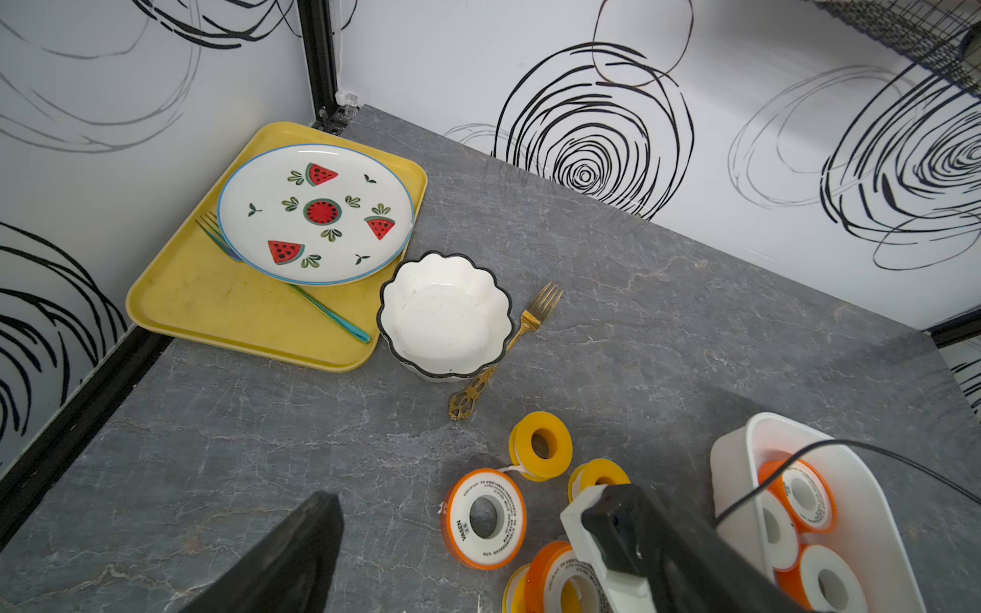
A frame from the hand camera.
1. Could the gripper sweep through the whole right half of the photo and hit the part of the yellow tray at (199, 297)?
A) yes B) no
B) no
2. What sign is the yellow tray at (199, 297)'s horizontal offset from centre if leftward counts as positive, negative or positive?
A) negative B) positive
B) positive
